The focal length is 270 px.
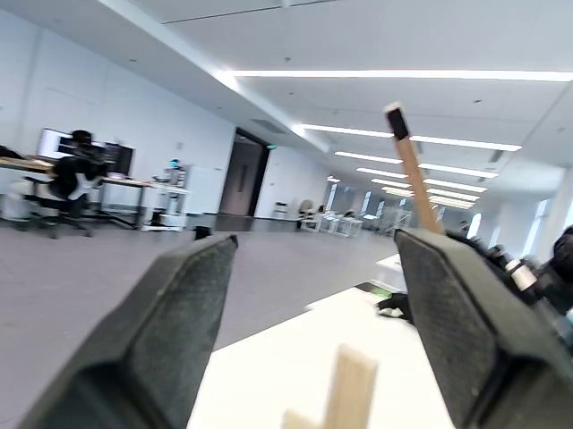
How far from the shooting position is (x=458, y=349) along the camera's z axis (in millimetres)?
62

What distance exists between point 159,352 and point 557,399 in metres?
0.072

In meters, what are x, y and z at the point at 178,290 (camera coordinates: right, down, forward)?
(-0.028, 0.014, 0.062)

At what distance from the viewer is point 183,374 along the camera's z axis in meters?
0.064

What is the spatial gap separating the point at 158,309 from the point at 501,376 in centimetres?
6.8

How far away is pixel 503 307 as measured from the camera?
0.056 meters

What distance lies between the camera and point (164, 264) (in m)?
0.067

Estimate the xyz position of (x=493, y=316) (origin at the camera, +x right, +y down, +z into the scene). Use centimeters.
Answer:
(3.8, 1.8, 5.4)

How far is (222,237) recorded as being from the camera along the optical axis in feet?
0.295

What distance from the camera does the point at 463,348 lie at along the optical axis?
6.0 cm

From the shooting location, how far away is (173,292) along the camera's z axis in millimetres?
60

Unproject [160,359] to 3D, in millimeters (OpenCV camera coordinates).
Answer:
(-29, 27, 55)

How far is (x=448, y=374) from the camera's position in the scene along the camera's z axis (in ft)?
0.218

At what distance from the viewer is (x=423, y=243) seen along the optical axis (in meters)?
0.077

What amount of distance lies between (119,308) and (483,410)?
7.8 cm

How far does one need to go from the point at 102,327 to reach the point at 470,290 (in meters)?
0.075

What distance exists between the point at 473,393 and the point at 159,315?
0.222ft
